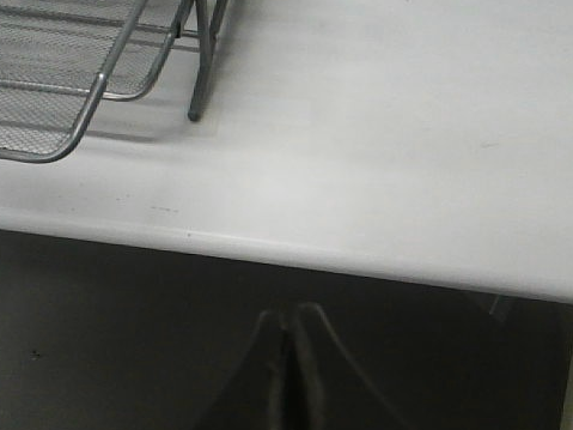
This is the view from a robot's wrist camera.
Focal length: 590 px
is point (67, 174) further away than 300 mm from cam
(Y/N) Y
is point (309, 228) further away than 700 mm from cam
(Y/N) N
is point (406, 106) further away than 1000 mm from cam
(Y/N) N
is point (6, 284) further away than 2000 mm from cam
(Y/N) N
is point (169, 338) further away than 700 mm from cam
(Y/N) Y
